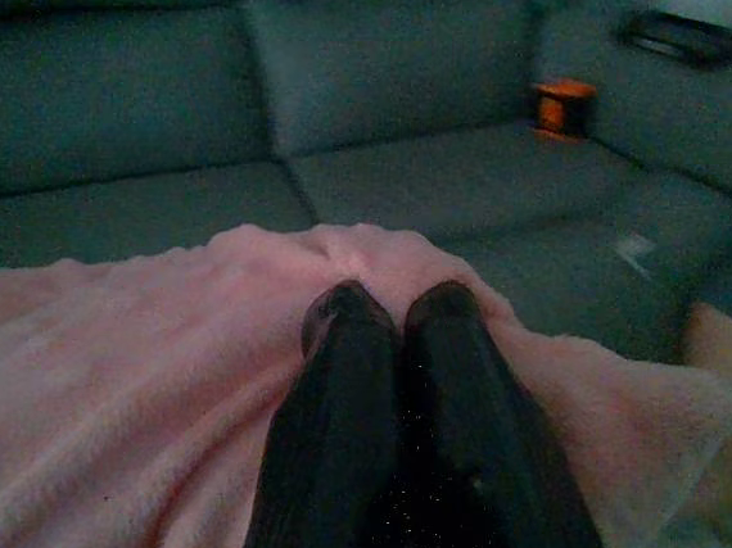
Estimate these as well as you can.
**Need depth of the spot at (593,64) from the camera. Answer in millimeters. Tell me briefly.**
The depth of the spot at (593,64) is 914 mm.

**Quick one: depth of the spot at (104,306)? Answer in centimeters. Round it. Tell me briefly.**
The spot at (104,306) sits 13 cm from the camera.

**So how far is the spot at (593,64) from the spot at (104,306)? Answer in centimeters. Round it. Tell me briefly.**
The spot at (104,306) lies at a distance from the spot at (593,64) of about 99 cm.

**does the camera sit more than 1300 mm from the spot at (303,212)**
No

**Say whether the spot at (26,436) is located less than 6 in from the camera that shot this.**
Yes

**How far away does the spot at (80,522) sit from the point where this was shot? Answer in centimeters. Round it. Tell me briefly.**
In camera coordinates, the spot at (80,522) has a depth of 8 cm.

